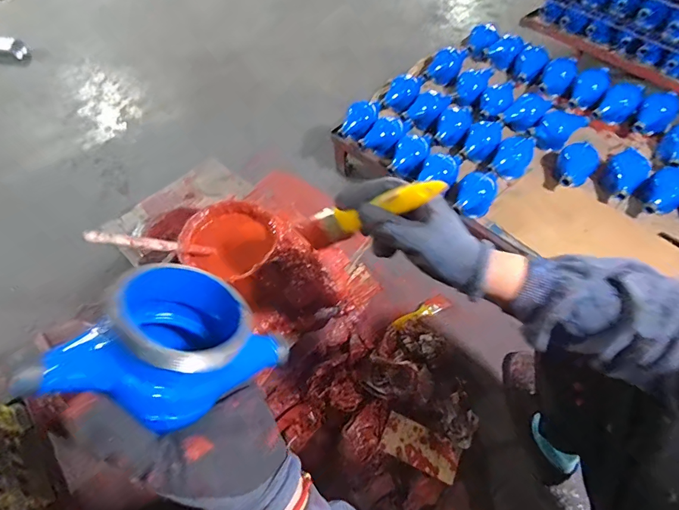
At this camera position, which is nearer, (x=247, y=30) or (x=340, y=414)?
(x=340, y=414)

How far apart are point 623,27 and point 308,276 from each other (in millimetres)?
1465

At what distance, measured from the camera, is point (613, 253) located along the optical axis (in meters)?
0.962

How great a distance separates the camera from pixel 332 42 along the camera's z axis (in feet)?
5.893

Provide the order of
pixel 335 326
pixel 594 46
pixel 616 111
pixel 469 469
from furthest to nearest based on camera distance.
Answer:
pixel 594 46
pixel 616 111
pixel 335 326
pixel 469 469

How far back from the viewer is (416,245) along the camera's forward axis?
35.6 cm

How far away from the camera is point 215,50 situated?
185.8 centimetres

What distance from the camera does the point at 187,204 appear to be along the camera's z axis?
1.253 m

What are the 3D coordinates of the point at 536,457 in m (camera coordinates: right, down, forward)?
(0.396, 0.405, 0.796)

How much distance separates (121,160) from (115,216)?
14.21 inches

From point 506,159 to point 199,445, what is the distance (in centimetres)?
103.4

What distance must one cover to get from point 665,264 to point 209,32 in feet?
6.377

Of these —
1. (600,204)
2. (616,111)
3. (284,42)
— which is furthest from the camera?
(284,42)

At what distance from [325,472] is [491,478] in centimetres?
32.4

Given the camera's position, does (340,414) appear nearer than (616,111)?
Yes

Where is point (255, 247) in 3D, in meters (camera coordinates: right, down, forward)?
(-0.134, -0.012, 0.638)

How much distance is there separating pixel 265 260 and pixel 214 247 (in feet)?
0.338

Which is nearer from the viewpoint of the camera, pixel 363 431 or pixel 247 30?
pixel 363 431

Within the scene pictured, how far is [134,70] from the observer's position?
1.922m

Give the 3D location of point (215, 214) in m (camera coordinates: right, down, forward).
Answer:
(-0.195, -0.063, 0.625)

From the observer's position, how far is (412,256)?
0.361 meters

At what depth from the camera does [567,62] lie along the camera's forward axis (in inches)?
48.13

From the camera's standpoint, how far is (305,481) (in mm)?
287
